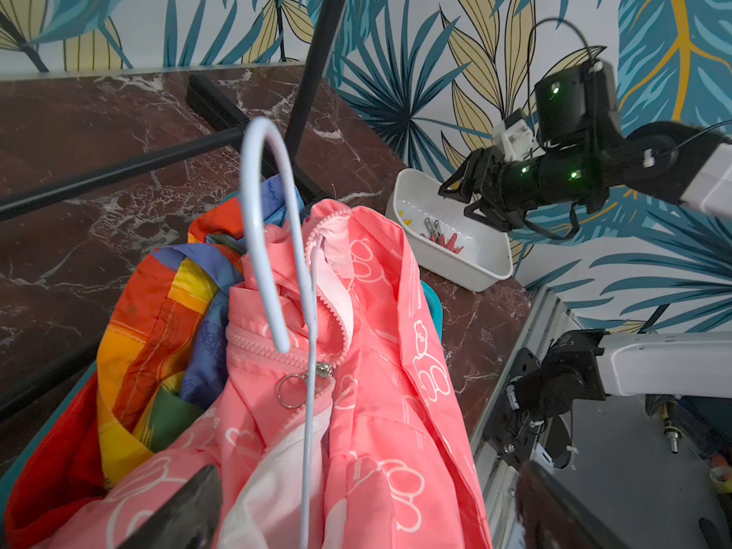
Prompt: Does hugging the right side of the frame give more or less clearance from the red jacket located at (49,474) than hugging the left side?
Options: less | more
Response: more

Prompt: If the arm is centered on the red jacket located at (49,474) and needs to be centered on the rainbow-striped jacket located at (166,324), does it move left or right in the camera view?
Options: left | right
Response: right

